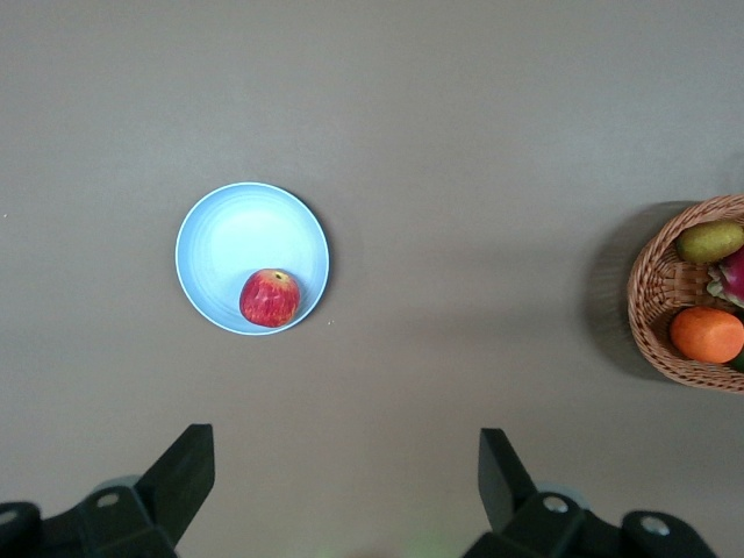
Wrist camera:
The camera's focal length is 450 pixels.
1. Between the apple and the blue plate at (x=247, y=227), which one is actually smaller?
The apple
2. Would the blue plate at (x=247, y=227) need to be nudged right or left to be horizontally centred in the image?
Right
3. As the camera sees it, how much left or right, up or down, and forward or back does the blue plate at (x=247, y=227) need to travel to get to the apple at (x=270, y=295)? Use mm.
Right 41 millimeters, down 89 millimeters, back 42 millimeters
